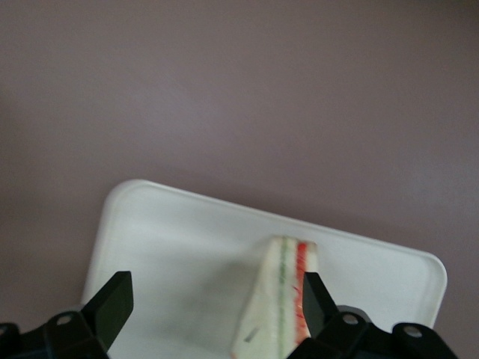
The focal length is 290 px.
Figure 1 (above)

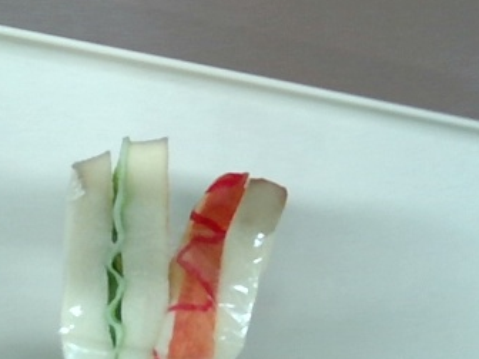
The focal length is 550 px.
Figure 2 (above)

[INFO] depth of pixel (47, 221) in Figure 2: 0.238 metres
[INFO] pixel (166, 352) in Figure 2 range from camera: 0.124 metres
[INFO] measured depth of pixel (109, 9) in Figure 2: 0.235 metres
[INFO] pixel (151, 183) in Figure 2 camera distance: 0.132 metres
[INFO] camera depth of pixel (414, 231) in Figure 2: 0.280 metres
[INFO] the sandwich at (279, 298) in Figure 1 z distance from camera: 0.282 metres
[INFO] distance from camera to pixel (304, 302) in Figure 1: 0.144 metres
